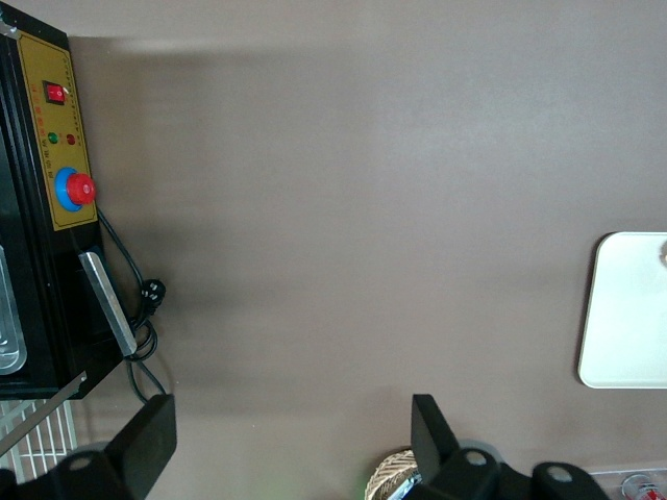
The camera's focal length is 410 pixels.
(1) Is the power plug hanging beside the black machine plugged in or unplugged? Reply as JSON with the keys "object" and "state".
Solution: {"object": "power plug", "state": "unplugged"}
(2) Looking at this photo, what's the depth of pixel (305, 373)?
Solution: 25.9 inches.
(3) How far are pixel (591, 429) and the cream tray near (623, 314) from each other?
Solution: 8.4 inches.
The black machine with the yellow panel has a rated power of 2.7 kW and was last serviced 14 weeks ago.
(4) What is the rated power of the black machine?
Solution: The rated power of the black machine is 2.7 kW.
(5) Need depth of pixel (392, 271) from the camera.
Solution: 24.4 inches.
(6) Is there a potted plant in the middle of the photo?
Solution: No, there is no potted plant in the middle of the photo.
(7) How far from the camera would you say the cream tray near (623, 314) is?
Solution: 24.8 inches.
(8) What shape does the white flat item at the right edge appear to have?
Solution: It appears to be a rectangle with rounded corners.
